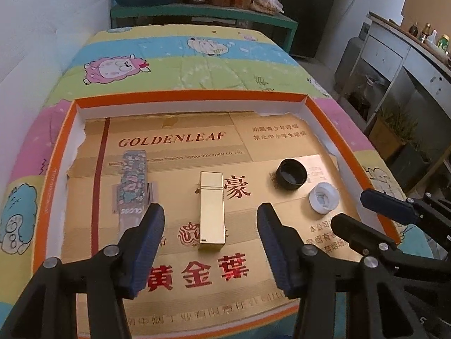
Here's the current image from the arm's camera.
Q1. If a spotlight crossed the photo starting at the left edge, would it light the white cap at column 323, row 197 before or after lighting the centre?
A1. After

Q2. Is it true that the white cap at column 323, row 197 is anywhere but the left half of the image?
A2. Yes

